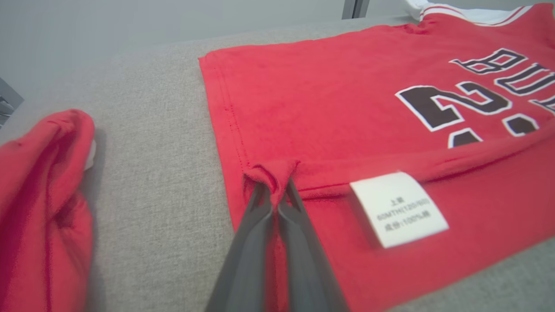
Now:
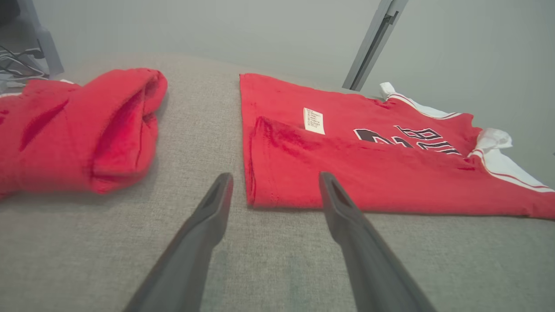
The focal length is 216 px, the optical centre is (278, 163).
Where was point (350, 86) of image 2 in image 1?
[352, 12]
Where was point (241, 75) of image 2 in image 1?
[201, 60]
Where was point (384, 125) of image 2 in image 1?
[437, 67]
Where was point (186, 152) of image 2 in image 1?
[143, 248]
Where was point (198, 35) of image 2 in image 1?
[147, 15]
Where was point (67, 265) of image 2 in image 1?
out of view
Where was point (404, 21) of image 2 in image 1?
out of view
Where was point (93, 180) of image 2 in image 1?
out of view
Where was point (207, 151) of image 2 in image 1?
[174, 232]
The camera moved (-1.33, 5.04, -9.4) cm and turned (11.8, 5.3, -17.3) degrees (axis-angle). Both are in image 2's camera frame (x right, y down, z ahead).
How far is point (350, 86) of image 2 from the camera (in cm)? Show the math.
Match in image 1: (352, 12)
Lens distortion: small
Corrected for the turn = (352, 12) rotated by (-11.8, -5.3, 17.3) degrees = (354, 95)
Disparity in y = 95 - 86 = 9 px, too small to triangulate
Depth ~ 70.0 cm
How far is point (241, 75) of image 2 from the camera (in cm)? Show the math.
Match in image 1: (201, 60)
Lens distortion: small
Corrected for the turn = (201, 60) rotated by (-11.8, -5.3, 17.3) degrees = (212, 88)
Disparity in x = 212 - 241 = -29 px
Pixels from centre = 212 - 278 = -66 px
Depth = (focal length * move right - pixels from centre * move ahead) / disparity = (216 * (-1.33) - (-66) * (-9.4)) / (-29) = (-287.28 - 620.4) / (-29) = -907.68 / (-29) = 31.3 cm
